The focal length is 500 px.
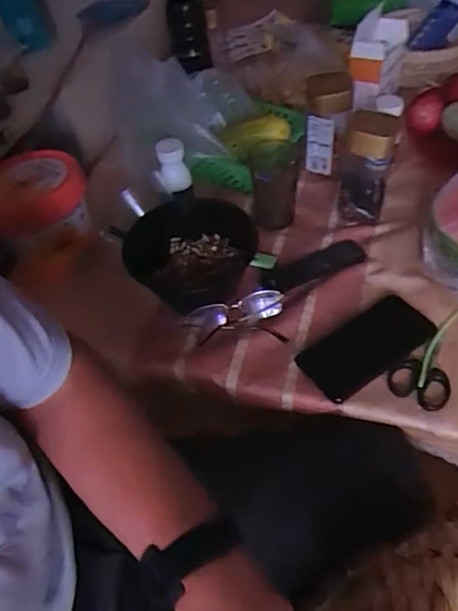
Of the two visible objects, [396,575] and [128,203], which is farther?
[128,203]

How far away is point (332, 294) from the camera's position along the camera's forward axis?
0.641 metres

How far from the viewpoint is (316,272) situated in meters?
0.661

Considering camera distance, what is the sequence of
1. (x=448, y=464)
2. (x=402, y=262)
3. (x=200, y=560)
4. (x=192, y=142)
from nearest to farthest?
(x=200, y=560), (x=448, y=464), (x=402, y=262), (x=192, y=142)

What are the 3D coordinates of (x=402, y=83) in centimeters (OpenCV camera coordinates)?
(32.0, -41.0, 91.5)

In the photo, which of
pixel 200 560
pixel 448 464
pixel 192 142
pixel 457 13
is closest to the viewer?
pixel 200 560

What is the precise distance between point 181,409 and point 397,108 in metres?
0.525

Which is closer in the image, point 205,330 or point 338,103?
point 205,330

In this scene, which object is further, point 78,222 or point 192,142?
point 192,142

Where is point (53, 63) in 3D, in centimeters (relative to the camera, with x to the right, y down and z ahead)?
(-30.6, -42.2, 86.1)

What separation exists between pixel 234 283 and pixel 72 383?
308 millimetres

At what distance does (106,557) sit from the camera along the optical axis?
0.415 m

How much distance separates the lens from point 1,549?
32.2 cm

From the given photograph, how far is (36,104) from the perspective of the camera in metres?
0.840

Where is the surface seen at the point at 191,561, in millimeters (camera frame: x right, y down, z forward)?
(-24, 165, 320)

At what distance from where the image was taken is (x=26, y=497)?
1.149ft

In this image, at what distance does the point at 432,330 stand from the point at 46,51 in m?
0.797

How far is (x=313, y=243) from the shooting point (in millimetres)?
706

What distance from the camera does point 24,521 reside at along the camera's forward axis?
0.343 m

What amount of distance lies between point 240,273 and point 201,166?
0.758 feet

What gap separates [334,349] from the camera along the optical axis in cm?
59.0

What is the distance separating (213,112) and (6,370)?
0.624 meters

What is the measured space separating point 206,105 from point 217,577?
0.714 meters
